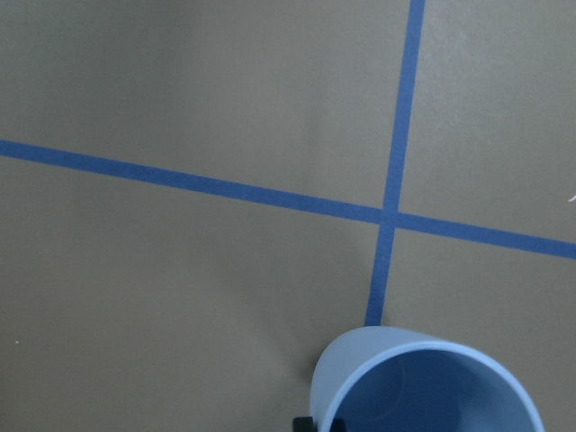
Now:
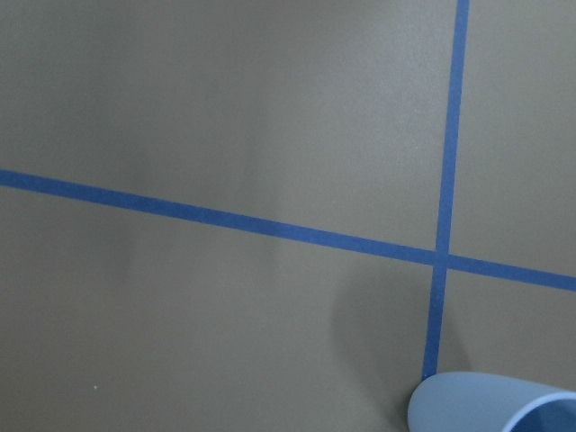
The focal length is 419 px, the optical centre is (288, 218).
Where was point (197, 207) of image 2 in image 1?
[124, 162]
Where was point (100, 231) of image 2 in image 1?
[25, 188]
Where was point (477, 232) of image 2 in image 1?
[432, 188]
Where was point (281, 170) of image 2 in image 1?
[213, 123]
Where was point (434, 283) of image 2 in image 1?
[380, 244]
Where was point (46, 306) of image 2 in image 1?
out of view
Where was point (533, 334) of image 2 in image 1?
[493, 300]
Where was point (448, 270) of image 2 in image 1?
[396, 228]
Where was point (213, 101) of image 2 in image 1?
[143, 50]
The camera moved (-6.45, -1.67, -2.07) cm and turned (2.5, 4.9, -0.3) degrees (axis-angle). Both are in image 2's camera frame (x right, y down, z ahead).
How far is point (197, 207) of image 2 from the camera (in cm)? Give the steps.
Match in image 1: (124, 162)
Lens distortion: small
Corrected for the turn = (124, 162) rotated by (-2.5, -4.9, 0.3) degrees = (82, 178)
Parallax in x = 82 - 197 = -115 px
Pixels from centre = 82 - 288 = -206 px
Depth = (focal length * move right - pixels from centre * move ahead) / parallax = (419 * (-6.45) - (-206) * (-2.07)) / (-115) = (-2702.55 - 426.42) / (-115) = -3128.97 / (-115) = 27.2 cm
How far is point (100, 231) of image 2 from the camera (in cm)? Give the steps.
Match in image 1: (25, 188)
Lens distortion: small
Corrected for the turn = (25, 188) rotated by (-2.5, -4.9, 0.3) degrees = (-27, 204)
Parallax in x = -27 - 100 = -127 px
Pixels from centre = -27 - 288 = -315 px
Depth = (focal length * move right - pixels from centre * move ahead) / parallax = (419 * (-6.45) - (-315) * (-2.07)) / (-127) = (-2702.55 - 652.05) / (-127) = -3354.6 / (-127) = 26.4 cm
